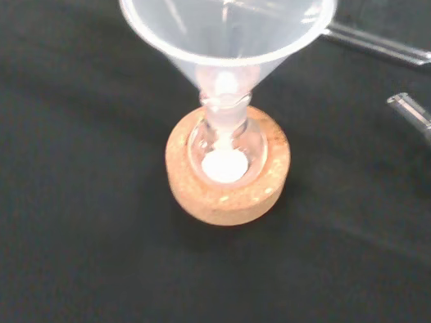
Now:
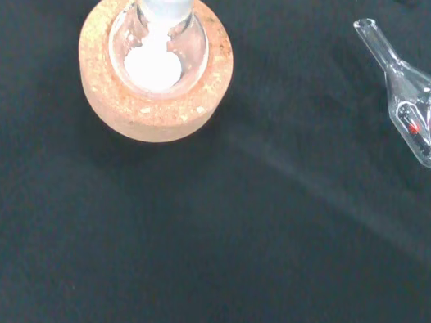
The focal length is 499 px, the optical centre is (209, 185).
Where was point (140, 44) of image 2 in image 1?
[212, 149]
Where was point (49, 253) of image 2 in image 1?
out of view
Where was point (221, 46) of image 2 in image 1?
[277, 138]
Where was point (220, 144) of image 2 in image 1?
[290, 218]
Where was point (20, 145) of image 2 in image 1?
[130, 244]
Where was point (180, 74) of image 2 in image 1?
[247, 166]
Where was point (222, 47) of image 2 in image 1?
[277, 138]
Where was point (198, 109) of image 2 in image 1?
[267, 191]
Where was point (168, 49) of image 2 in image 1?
[234, 148]
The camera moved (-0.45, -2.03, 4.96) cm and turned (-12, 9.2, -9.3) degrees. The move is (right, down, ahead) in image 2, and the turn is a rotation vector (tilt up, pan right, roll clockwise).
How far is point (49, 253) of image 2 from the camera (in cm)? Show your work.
Match in image 1: out of view, so can't triangulate
Estimated depth ≈ 25.3 cm
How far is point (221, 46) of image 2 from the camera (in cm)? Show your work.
Match in image 1: (277, 138)
Lens distortion: small
Without the rotation = (277, 138) rotated by (12, -9.2, 9.3) degrees = (213, 36)
Disparity in y = 36 - 46 = -10 px
Pixels from centre = 36 - 185 = -149 px
Depth = (focal length · move down - pixels from centre · move ahead) / disparity = (499 · (-2.03) - (-149) · 4.96) / (-10) = (-1012.97 - (-739.04)) / (-10) = -273.93 / (-10) = 27.4 cm
